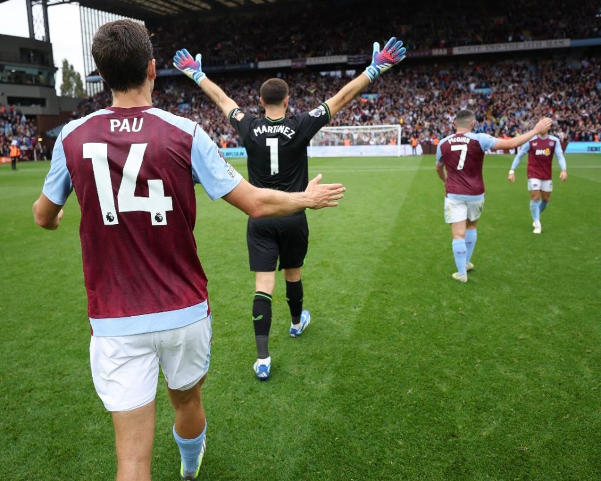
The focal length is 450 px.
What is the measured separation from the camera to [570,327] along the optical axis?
16.0ft

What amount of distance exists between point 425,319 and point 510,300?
4.44 ft

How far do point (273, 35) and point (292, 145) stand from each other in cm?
4875

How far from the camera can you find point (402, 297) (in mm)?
5832

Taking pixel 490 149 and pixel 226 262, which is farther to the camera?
pixel 226 262

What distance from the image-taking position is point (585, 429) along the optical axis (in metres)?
3.20

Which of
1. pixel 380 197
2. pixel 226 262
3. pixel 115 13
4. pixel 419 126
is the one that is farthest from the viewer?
pixel 115 13

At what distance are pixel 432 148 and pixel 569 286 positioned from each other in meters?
28.0

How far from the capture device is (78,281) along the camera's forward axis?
6.82m

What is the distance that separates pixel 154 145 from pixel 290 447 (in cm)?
227

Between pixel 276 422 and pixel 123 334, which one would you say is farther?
pixel 276 422

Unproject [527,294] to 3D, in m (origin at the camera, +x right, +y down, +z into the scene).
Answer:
(2.95, 0.71, 5.89)

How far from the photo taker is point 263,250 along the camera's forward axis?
4.03m

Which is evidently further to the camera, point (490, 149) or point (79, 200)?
point (490, 149)

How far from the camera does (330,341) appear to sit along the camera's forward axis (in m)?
4.67

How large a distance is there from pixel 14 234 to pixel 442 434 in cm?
1012

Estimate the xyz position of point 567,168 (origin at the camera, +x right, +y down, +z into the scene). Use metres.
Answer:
(12.13, -3.27, 20.61)

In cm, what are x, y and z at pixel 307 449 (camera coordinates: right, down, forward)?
(5, 143, 309)

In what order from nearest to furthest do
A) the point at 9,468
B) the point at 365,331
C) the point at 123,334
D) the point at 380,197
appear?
1. the point at 123,334
2. the point at 9,468
3. the point at 365,331
4. the point at 380,197

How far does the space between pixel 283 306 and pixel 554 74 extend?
1636 inches

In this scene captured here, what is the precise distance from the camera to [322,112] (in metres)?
3.81

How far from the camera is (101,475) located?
2895 mm

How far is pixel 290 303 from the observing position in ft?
15.2
